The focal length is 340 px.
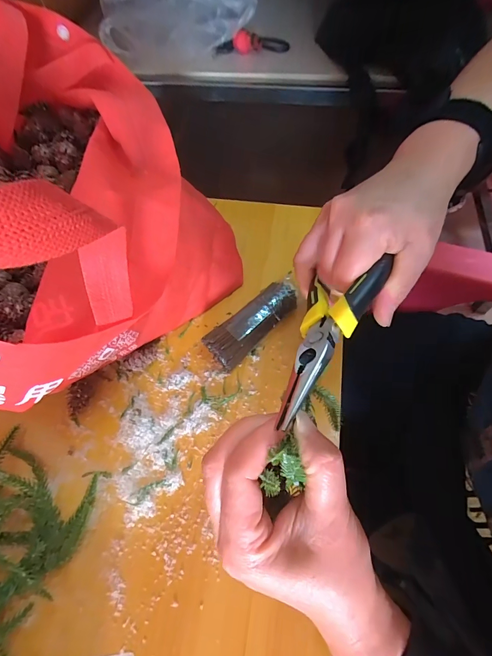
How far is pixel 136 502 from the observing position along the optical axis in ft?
0.91

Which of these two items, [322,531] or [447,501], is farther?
[447,501]

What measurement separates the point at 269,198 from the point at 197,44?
28.9 cm

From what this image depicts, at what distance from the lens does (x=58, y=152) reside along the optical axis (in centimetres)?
35.0

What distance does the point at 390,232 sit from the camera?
0.654 feet

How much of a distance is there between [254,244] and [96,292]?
0.49 meters

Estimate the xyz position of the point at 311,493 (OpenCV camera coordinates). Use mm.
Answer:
(31, 79, 162)

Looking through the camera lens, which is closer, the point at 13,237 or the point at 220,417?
the point at 13,237

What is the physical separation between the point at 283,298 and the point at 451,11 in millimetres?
849

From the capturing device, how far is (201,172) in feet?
2.34

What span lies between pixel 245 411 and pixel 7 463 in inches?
8.34

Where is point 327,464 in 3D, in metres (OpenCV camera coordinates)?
(0.038, 0.064, 0.158)

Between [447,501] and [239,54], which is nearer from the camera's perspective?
[447,501]

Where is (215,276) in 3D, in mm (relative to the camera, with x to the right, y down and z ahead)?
(-32, -54, 354)

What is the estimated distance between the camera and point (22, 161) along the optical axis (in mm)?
356

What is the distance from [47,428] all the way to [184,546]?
164 millimetres

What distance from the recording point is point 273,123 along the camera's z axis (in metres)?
0.57

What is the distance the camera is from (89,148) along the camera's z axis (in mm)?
282

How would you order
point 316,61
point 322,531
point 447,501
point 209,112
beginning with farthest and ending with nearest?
point 209,112 > point 316,61 > point 447,501 > point 322,531

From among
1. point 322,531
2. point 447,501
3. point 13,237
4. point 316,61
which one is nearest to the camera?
point 13,237

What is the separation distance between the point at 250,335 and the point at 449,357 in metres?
0.26

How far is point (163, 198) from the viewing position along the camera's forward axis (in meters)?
0.26

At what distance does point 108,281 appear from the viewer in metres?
0.19
